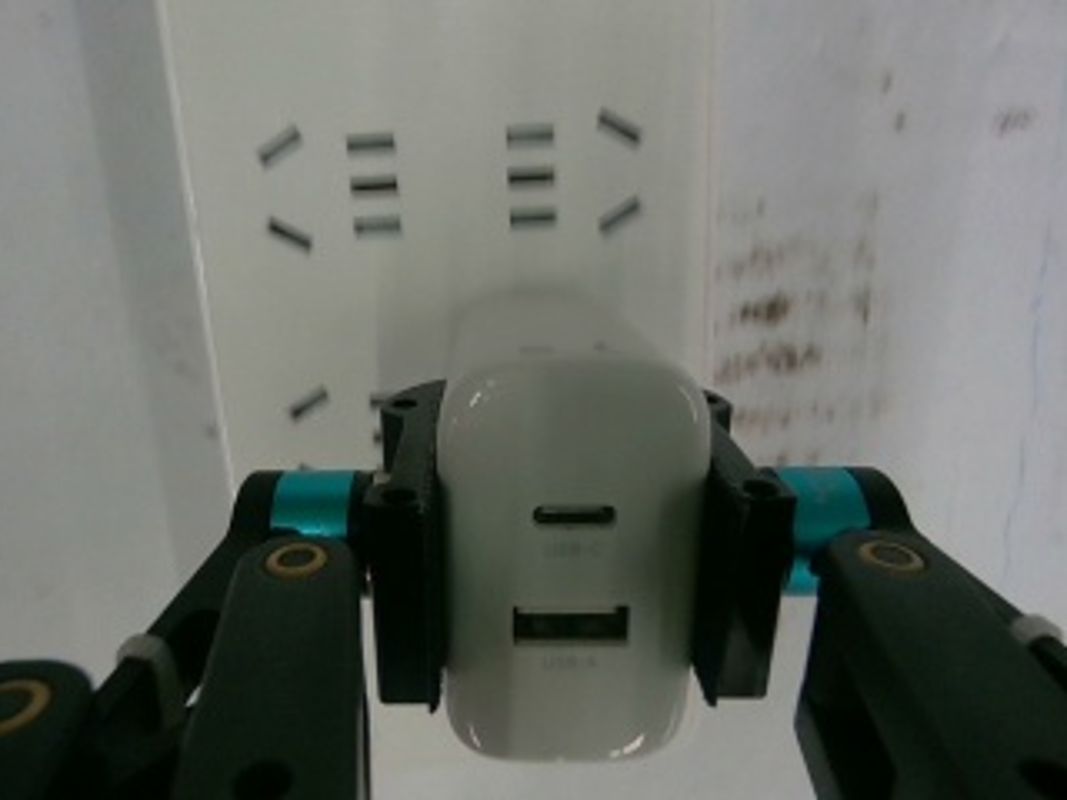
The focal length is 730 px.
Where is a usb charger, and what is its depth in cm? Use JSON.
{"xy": [565, 551], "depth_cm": 8.3}
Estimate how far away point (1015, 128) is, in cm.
14.4
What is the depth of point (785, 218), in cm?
14.7
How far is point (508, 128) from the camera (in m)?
0.11
